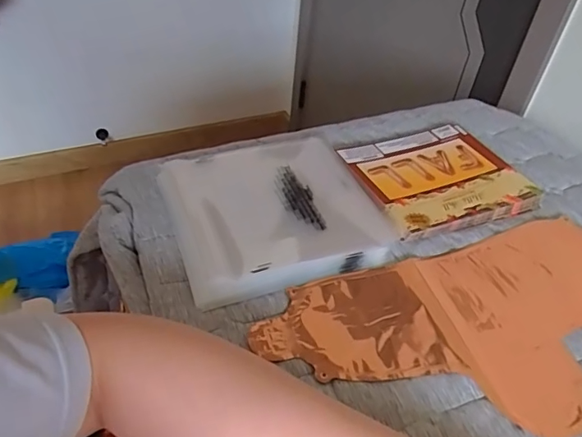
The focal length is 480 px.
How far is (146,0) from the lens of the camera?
1082 mm

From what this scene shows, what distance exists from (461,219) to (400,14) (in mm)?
1332

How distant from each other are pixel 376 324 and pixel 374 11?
144.5cm

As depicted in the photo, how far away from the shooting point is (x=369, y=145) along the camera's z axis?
0.639 m

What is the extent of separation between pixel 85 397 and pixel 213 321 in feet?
0.443

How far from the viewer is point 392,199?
56.8cm

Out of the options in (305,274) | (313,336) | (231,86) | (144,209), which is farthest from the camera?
(231,86)

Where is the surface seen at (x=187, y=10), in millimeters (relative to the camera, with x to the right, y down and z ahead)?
(-250, -503, 1162)

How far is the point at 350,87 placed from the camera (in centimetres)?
197.0

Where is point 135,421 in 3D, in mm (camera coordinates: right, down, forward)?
(-109, 143, 335)

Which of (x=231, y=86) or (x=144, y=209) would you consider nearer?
(x=144, y=209)

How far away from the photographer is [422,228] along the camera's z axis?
0.541 meters

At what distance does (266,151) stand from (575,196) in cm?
38.7

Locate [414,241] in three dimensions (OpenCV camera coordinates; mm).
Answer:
(133, 25, 531)

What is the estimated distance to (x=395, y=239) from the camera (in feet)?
1.728

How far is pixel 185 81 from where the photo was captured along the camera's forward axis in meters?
1.528

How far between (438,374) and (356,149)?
313 millimetres

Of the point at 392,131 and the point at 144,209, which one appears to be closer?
the point at 144,209

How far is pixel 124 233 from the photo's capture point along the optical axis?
1.675ft

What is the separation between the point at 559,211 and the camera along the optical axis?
0.585 m

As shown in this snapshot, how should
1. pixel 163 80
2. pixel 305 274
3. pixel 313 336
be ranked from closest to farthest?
pixel 313 336 < pixel 305 274 < pixel 163 80

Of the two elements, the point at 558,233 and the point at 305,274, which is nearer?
the point at 305,274

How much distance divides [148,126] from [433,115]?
122.3 cm
